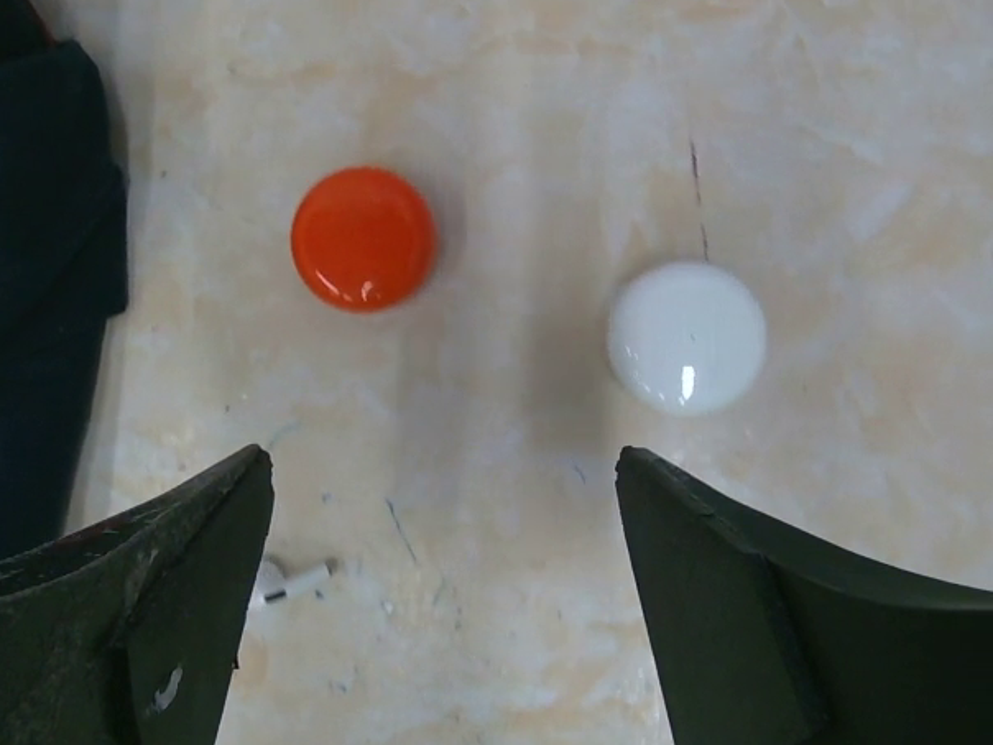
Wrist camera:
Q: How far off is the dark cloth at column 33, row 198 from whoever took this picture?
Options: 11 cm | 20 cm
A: 20 cm
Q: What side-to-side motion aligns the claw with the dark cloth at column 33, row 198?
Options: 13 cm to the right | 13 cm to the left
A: 13 cm to the left
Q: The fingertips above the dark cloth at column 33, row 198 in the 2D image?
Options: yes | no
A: no
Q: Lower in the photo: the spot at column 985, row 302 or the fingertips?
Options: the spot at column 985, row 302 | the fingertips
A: the fingertips
